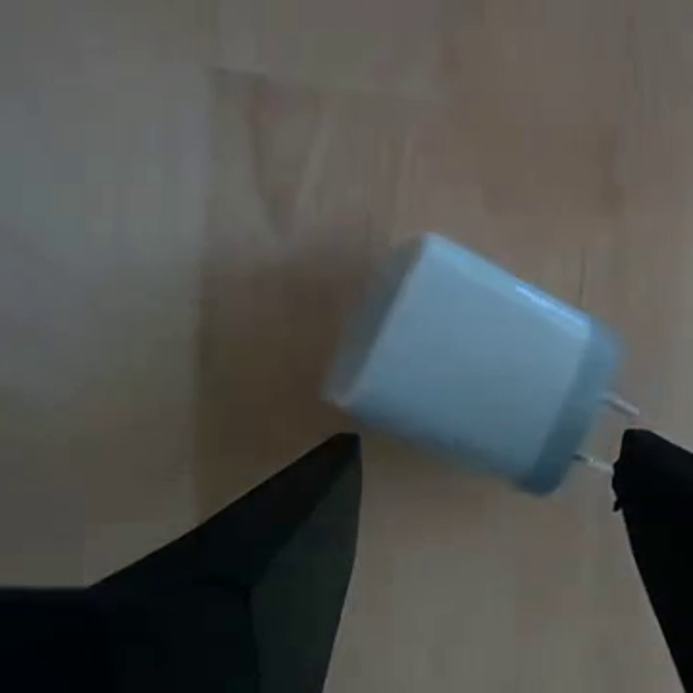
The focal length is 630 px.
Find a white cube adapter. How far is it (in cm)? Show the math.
Position in the image: (476, 364)
Edge pixels: (431, 449), (519, 280)
Size in pixels = sqrt((519 - 431)**2 + (449 - 280)**2) = 191 px
Actual size ~ 2.9 cm
Depth = focal length * actual size / size in pixels = 630 * 2.9 / 191 = 9.6 cm
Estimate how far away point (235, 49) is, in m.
0.117
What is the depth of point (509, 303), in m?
0.095
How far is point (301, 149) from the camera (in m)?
0.121
